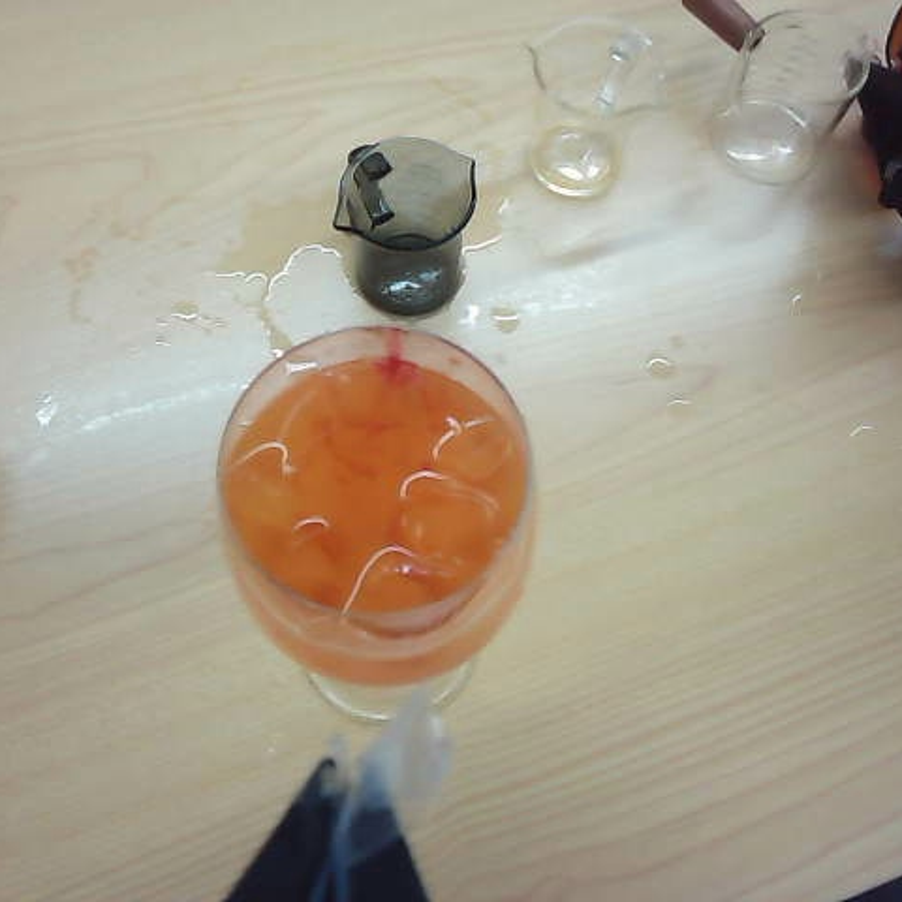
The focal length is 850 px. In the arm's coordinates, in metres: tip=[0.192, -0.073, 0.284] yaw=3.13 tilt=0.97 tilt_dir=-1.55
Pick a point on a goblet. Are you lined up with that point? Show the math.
Goblet: at (374, 498)
Where the gripper would land if it went straight down: (419, 856)
Offset right in the image ≈ -0.007 m
Offset up in the image ≈ 0.068 m
Image right, in the arm's axes = (cos(yaw), sin(yaw)) = (cos(3.13), sin(3.13)) = (-1.000, 0.012)
Image up, in the arm's axes = (-sin(yaw), cos(yaw)) = (-0.012, -1.000)
Move = offset right × image right + offset up × image up = -0.007 × (-1.000, 0.012) + 0.068 × (-0.012, -1.000) = (0.006, -0.068) m
Target = tip + move = (0.192, -0.073) + (0.006, -0.068) = (0.198, -0.141) m
Length of the move = √(0.006² + (-0.068)²) = 0.068 m
Lined up (within 0.02 m)? 0.068 ≥ 0.02, so no
